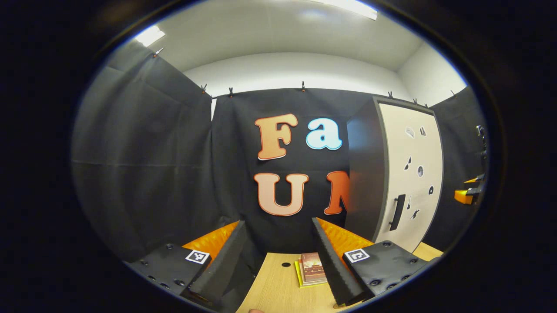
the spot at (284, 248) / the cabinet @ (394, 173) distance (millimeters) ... 901
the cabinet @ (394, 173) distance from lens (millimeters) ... 318
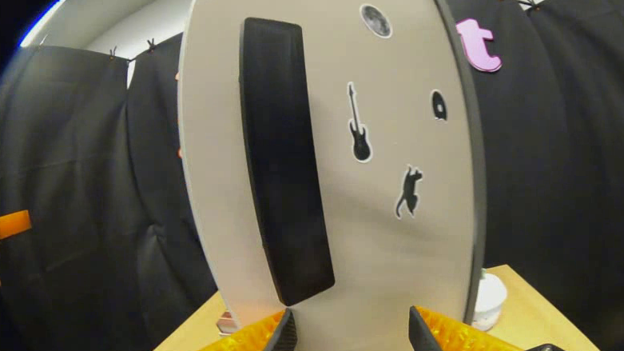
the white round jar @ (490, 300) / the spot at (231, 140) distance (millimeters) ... 298
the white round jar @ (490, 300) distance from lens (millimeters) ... 196
